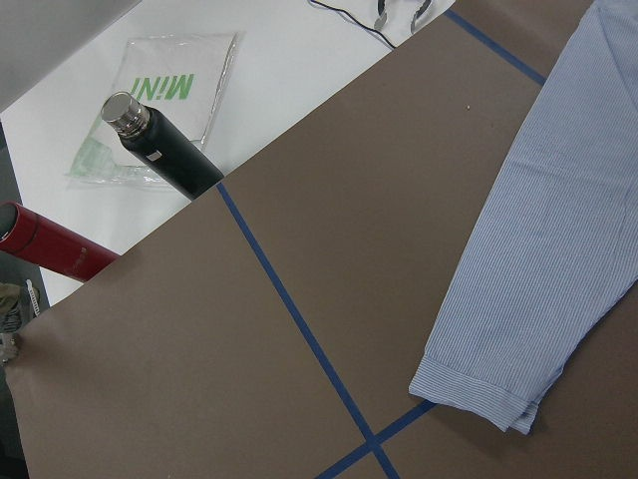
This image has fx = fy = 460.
Compute the norm of the vector from the spot at (x=425, y=110) to the spot at (x=271, y=184). In centimetres, please. Roughly is fine. Digits only.
22
What's farther from the viewpoint: the spot at (x=182, y=75) or the spot at (x=602, y=159)?
spot at (x=182, y=75)
Checking: how far is the spot at (x=271, y=184) from my camera right now (centimetres)? Roughly is fine. Digits only.
63
How much farther from the viewer is the spot at (x=136, y=70) than the spot at (x=444, y=281) (centimetres)? Roughly is fine. Digits only.
47
Which is farther out, the spot at (x=425, y=110) or the spot at (x=86, y=223)?
spot at (x=86, y=223)
